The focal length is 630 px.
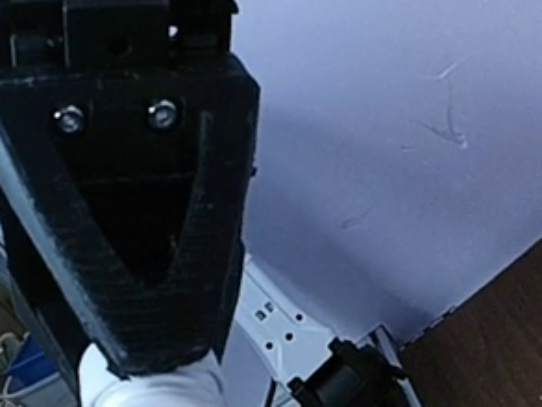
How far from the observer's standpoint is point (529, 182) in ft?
2.419

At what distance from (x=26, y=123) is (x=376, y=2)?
0.603 m

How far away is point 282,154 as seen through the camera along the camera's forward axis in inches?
27.70

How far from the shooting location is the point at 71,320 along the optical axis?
13.7cm

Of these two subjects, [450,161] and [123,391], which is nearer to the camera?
[123,391]

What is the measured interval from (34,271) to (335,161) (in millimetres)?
582

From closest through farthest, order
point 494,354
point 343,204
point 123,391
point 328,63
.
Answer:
point 123,391, point 494,354, point 328,63, point 343,204

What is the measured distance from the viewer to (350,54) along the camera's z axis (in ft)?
2.232

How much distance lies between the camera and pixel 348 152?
2.327 ft

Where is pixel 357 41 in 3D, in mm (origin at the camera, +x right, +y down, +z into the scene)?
(99, -177, 678)

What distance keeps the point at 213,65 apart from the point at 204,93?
12 mm

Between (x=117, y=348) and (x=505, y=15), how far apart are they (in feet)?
2.305

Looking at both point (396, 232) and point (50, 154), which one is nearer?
point (50, 154)

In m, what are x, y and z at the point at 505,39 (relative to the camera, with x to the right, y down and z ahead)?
(0.280, -0.188, 0.690)

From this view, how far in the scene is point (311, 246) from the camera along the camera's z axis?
736 millimetres

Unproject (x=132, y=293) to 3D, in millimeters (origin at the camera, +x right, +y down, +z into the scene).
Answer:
(-23, 15, 103)

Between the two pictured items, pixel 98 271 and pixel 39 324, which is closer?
pixel 98 271

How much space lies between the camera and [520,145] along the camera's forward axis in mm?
724

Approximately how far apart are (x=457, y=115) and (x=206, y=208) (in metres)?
0.641

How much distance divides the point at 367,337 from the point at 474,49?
36.9 centimetres

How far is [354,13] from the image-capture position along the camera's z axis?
0.669m

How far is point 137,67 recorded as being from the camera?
5.79 inches

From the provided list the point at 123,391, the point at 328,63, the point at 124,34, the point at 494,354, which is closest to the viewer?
the point at 123,391
